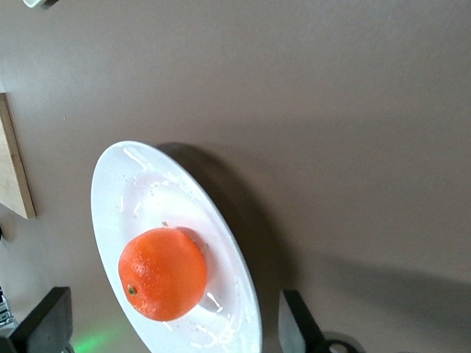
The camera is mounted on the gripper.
**Question:** If I add a logo on one half, which half makes it overlap the orange located at [163, 274], left or right?
(A) left
(B) right
**Answer:** A

**Question:** Right or left: which direction should I push the plate located at [136, 194] to close its gap with the photo's centre line?
(A) left
(B) right
**Answer:** B

**Question:** If the plate located at [136, 194] were pushed to the left in the image, would it end up nearer the photo's centre?
(A) no
(B) yes
**Answer:** A

**Question:** With the gripper at the image centre, which of its sides is less likely to bump the orange located at [163, 274], right or left?
(A) left
(B) right
**Answer:** B

